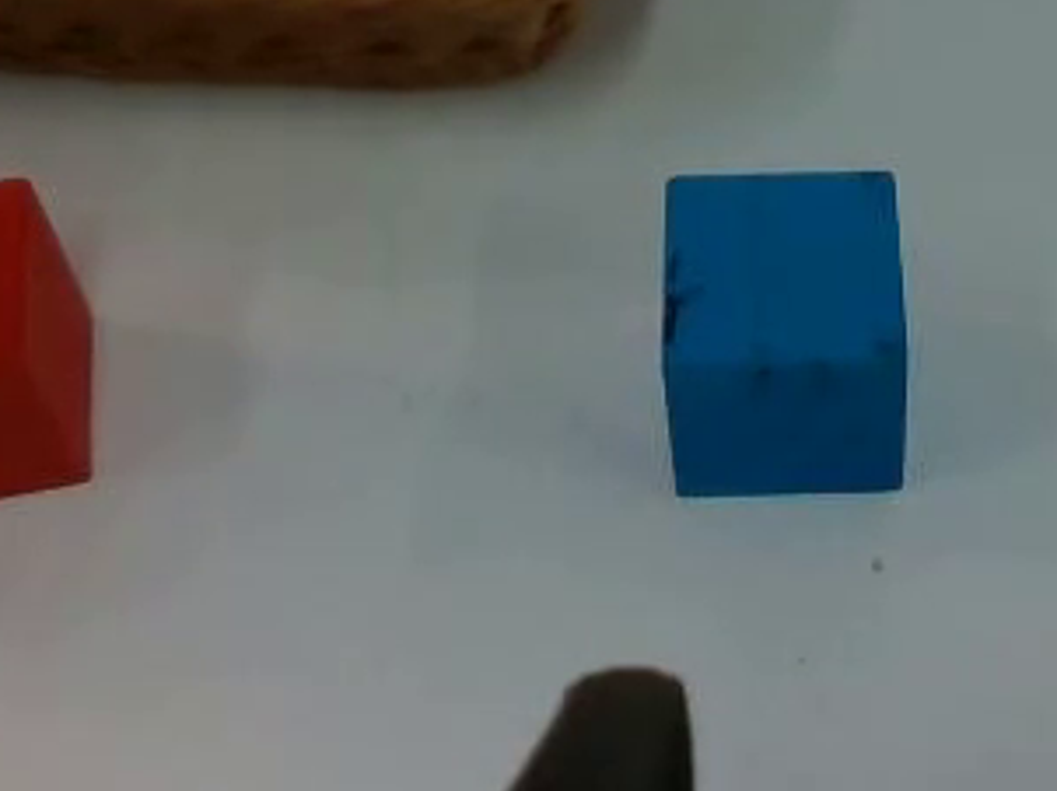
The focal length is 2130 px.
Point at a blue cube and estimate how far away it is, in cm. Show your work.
Position in the image: (782, 334)
Edges: (785, 173), (785, 495)
Size in pixels = 495 - 173 = 322 px
Real size: about 6.9 cm
Distance = focal length * real size / size in pixels = 2130 * 6.9 / 322 = 45.6 cm
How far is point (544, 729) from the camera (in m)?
0.42
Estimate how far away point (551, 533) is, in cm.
45.4
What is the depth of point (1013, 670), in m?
0.43
